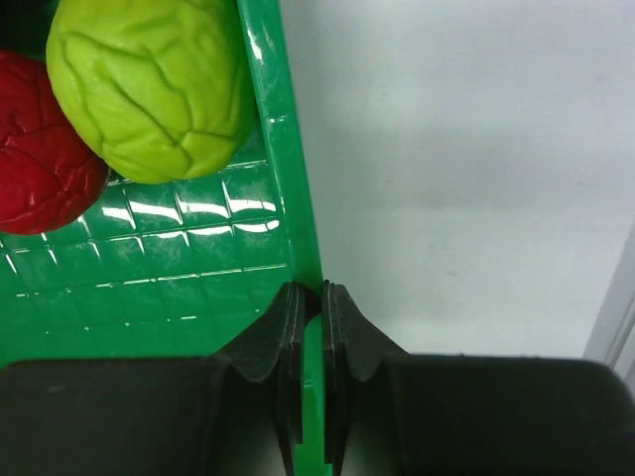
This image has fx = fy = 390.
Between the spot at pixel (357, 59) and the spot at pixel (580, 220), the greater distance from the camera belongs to the spot at pixel (580, 220).
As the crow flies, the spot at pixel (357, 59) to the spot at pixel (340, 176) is 5.2 centimetres.
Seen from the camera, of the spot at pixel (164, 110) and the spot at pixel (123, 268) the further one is the spot at pixel (123, 268).
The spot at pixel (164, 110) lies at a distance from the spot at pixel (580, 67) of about 17.0 centimetres.
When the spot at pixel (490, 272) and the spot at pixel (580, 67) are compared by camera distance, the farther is the spot at pixel (490, 272).
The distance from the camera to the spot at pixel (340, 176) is 19.0 centimetres.
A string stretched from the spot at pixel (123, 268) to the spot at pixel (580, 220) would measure 23.1 centimetres.
